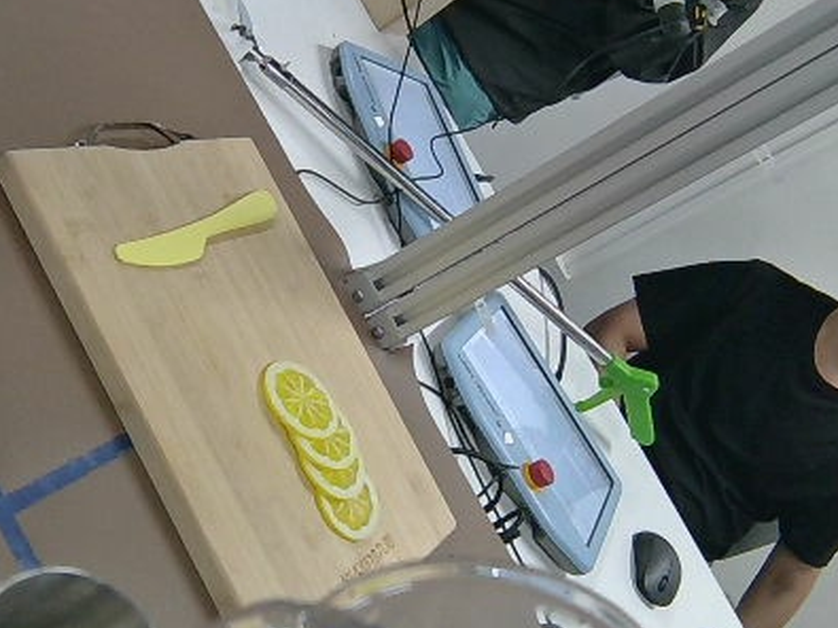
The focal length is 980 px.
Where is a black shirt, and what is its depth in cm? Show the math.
Pixel: (762, 442)
Opposite edges: (755, 262), (788, 546)
Span in pixels = sqrt((788 - 755)^2 + (546 - 262)^2) = 286 px
True span ≈ 49.4 cm
Distance = focal length * true span / span in pixels = 980 * 49.4 / 286 = 169.3 cm
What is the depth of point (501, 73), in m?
1.66
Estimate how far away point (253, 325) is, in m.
0.64
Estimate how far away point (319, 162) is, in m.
1.07
